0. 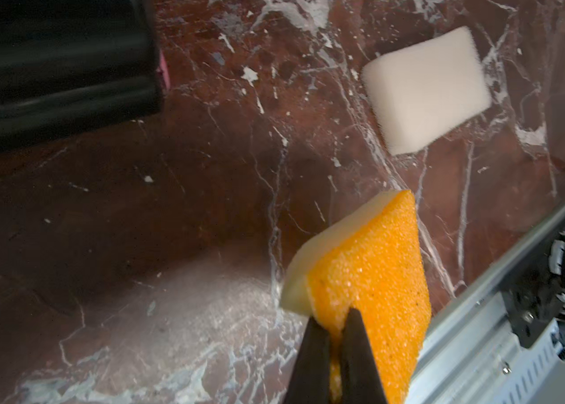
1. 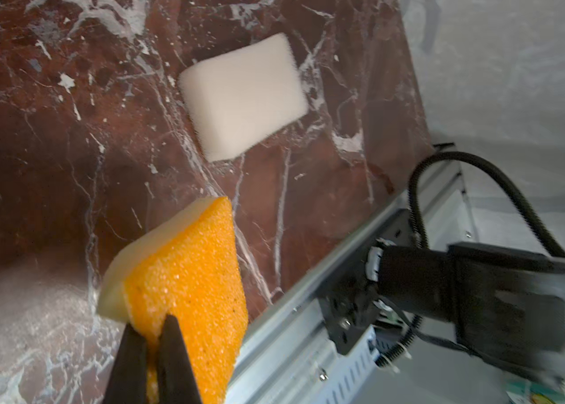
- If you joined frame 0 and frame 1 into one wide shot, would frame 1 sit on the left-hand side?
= no
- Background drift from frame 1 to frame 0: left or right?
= right
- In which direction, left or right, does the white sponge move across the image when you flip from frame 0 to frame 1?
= left
